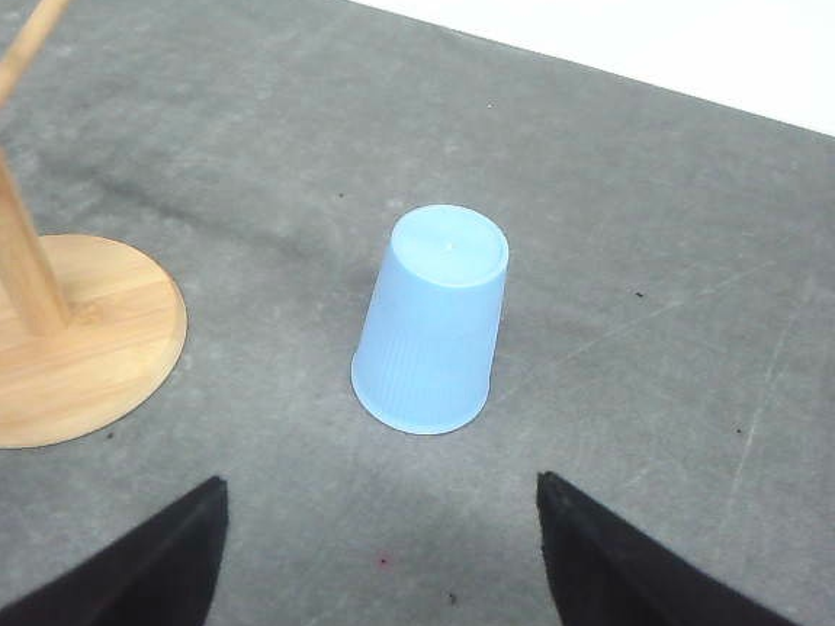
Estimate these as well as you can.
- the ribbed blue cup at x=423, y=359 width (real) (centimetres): 7
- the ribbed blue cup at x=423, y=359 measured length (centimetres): 13
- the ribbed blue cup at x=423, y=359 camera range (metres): 0.33
